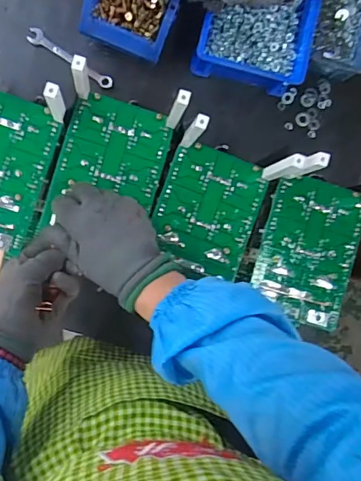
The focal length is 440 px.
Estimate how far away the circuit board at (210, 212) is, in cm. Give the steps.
Edges: (227, 153), (186, 266)
Physical span parallel to the image plane ~ 13.5 cm
Span in pixels = sqrt((227 - 186)**2 + (266 - 153)**2) = 120 px
Depth = focal length * physical span / span in pixels = 440 * 13.5 / 120 = 49.5 cm
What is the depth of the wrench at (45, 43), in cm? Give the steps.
Edges: (28, 32), (112, 87)
Physical span parallel to the image plane ~ 14.1 cm
Span in pixels = sqrt((112 - 28)**2 + (87 - 32)**2) = 100 px
Depth = focal length * physical span / span in pixels = 440 * 14.1 / 100 = 62.0 cm
